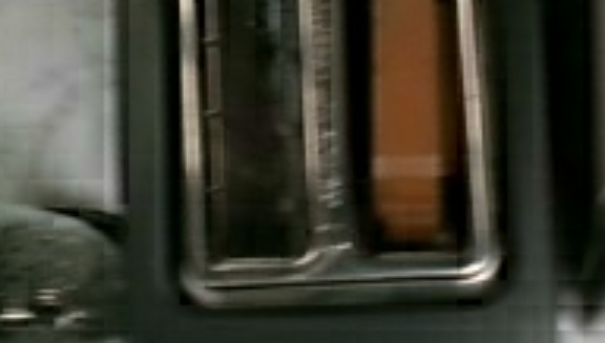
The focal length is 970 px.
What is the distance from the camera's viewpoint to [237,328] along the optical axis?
0.976ft

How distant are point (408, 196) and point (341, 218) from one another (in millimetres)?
44

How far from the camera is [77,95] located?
0.516m

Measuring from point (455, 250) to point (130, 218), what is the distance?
0.326 ft

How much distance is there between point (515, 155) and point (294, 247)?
2.94 inches

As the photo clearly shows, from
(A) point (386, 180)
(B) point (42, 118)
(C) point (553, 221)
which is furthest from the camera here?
(B) point (42, 118)

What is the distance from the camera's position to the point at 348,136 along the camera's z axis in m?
0.303

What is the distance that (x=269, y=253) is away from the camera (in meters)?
0.309

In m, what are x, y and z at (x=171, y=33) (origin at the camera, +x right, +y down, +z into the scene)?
(-0.041, -0.044, 0.313)

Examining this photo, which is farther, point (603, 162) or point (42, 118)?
point (42, 118)

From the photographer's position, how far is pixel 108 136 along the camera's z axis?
51.1cm

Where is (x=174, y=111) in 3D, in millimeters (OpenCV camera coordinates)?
(-40, -19, 310)

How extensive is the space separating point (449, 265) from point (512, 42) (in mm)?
71

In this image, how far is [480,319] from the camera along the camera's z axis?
0.285 metres

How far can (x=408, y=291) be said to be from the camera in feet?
0.958

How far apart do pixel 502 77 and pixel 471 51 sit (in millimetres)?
12

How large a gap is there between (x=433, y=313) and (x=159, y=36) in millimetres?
121

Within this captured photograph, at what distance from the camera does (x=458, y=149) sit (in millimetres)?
292

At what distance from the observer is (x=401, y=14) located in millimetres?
273

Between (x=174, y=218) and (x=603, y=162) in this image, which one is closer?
(x=603, y=162)

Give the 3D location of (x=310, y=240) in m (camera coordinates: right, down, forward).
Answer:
(0.002, 0.021, 0.300)

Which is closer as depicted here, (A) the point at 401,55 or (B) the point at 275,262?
(A) the point at 401,55

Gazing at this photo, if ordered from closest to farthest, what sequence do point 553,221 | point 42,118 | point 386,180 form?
point 386,180 < point 553,221 < point 42,118
